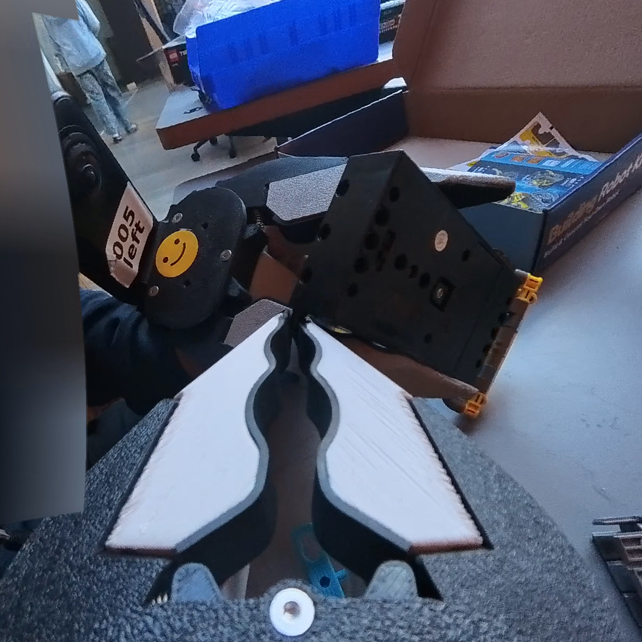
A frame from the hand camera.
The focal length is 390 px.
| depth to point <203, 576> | 5 cm |
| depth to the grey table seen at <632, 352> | 25 cm |
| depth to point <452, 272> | 16 cm |
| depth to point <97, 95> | 450 cm |
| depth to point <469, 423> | 23 cm |
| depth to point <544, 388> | 24 cm |
